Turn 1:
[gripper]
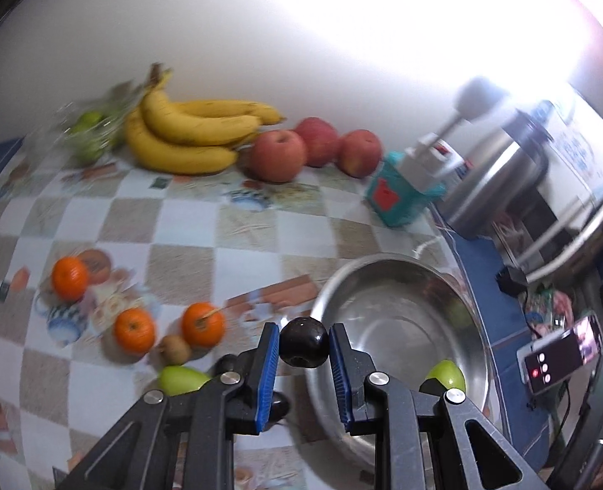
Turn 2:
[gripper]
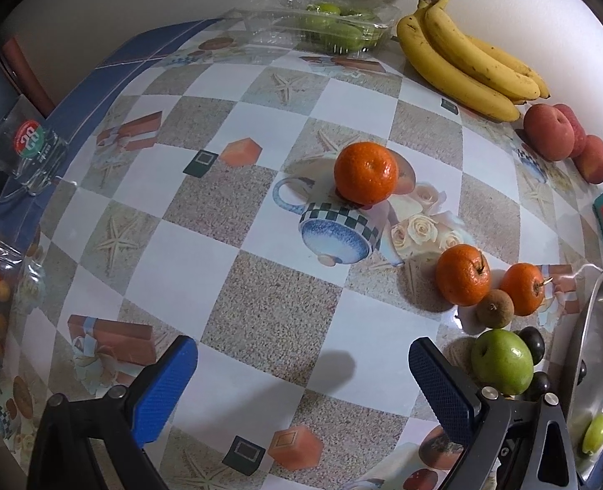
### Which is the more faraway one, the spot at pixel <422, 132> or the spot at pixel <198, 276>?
the spot at pixel <422, 132>

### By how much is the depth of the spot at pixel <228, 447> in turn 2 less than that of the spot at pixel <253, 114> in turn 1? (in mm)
204 mm

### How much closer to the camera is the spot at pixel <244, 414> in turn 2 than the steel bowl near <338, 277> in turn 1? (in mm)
112 mm

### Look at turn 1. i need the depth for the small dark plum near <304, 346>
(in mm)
112 mm

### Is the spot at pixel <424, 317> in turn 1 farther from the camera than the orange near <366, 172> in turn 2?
yes

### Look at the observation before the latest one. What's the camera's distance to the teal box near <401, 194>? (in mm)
318 mm

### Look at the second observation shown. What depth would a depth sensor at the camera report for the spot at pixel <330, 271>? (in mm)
150 mm

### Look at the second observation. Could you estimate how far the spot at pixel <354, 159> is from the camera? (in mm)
140 mm

